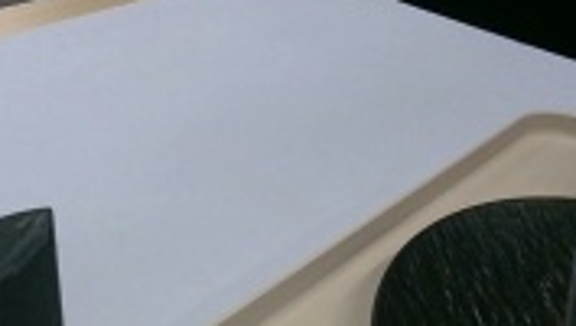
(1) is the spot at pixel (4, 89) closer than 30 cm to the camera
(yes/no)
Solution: No
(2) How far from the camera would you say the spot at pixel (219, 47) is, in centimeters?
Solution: That's 51.7 cm.
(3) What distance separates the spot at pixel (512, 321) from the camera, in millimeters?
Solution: Roughly 275 mm from the viewpoint.
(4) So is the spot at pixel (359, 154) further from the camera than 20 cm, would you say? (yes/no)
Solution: Yes
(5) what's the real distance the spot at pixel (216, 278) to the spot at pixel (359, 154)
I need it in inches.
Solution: Roughly 5.4 in in a straight line.
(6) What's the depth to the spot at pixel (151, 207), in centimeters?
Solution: The depth is 34.3 cm.
